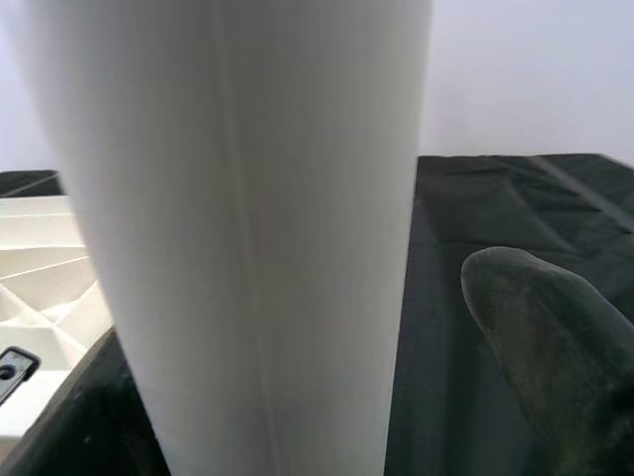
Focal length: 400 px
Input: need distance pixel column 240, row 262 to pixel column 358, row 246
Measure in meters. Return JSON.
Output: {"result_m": 0.019}
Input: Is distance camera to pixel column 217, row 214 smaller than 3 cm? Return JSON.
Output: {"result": false}
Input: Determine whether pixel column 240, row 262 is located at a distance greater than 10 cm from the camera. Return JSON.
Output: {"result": false}
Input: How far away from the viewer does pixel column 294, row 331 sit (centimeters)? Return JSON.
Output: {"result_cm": 6.2}
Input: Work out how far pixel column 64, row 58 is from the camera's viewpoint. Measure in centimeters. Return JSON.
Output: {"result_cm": 4.5}
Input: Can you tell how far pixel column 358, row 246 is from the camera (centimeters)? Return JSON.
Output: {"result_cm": 6.2}
